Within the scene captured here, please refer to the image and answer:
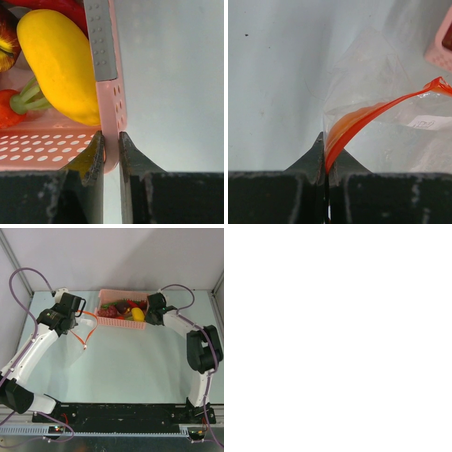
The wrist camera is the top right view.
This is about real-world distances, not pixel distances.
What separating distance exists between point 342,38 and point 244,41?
19.3cm

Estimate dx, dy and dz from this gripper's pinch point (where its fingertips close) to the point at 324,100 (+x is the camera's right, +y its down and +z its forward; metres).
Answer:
(-0.020, -0.041, 0.232)

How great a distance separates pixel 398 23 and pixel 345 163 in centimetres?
35.6

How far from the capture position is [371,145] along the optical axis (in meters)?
0.379

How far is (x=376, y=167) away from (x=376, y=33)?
25.0cm

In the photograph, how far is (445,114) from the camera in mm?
389

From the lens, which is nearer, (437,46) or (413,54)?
(437,46)

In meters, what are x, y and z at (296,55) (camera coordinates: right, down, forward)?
(-0.084, -0.108, 0.382)

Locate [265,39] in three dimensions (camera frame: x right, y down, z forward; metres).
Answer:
(-0.146, -0.141, 0.383)

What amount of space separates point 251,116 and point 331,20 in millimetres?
240

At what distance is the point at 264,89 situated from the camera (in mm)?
384

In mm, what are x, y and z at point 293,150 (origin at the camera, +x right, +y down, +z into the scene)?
(-89, 74, 385)

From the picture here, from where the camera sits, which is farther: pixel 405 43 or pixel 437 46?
pixel 405 43

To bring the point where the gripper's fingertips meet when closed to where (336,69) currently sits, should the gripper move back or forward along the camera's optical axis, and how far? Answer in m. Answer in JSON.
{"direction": "forward", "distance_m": 0.230}

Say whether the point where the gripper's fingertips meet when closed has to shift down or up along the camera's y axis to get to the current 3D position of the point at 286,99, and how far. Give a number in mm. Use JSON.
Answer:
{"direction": "up", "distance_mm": 43}

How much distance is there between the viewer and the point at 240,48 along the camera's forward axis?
385mm

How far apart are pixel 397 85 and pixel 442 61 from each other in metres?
0.084

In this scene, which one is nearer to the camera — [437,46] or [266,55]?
[437,46]

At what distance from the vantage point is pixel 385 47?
376mm

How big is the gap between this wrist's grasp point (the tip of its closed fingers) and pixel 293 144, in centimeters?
25.3

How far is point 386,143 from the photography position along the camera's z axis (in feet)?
1.252

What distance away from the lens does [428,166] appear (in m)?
0.385

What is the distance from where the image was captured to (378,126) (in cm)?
38.2

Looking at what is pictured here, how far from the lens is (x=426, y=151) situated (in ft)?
1.269
